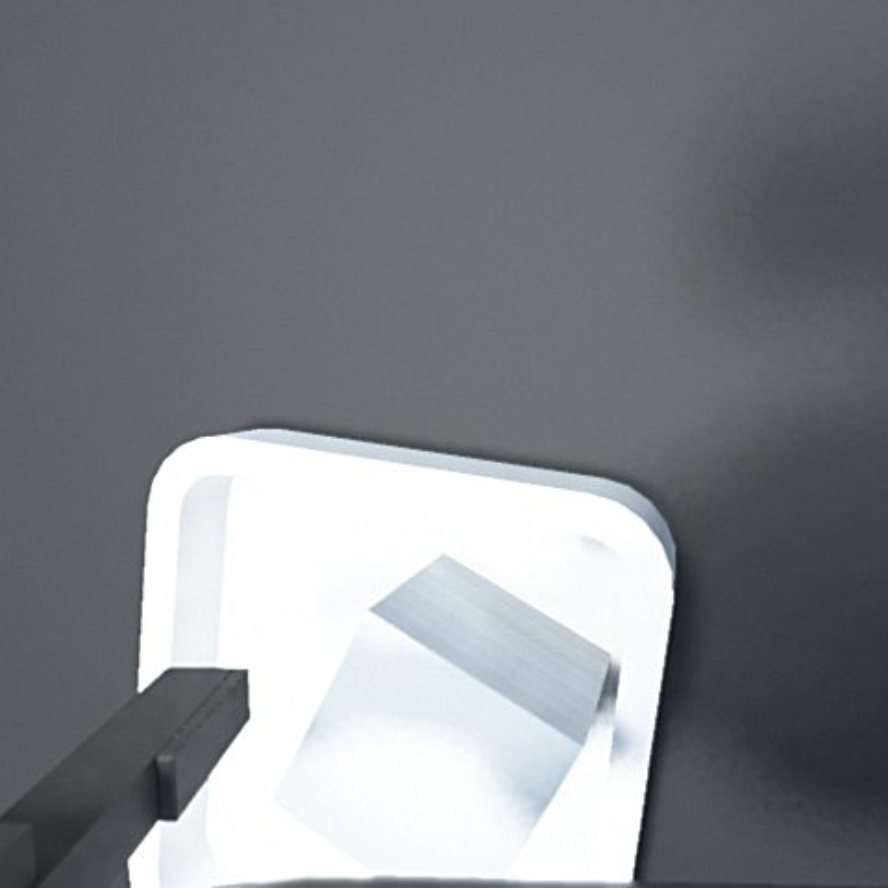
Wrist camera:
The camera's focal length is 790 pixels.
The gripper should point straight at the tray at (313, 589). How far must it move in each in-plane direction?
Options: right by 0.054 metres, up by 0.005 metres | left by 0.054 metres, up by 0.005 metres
left by 0.054 metres, up by 0.005 metres

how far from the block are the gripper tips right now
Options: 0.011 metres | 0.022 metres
0.022 metres

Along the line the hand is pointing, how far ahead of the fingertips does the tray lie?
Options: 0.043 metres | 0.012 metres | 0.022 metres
0.043 metres

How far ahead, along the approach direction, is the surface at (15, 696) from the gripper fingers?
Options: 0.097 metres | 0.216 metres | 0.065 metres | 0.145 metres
0.065 metres

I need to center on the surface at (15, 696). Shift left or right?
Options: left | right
left

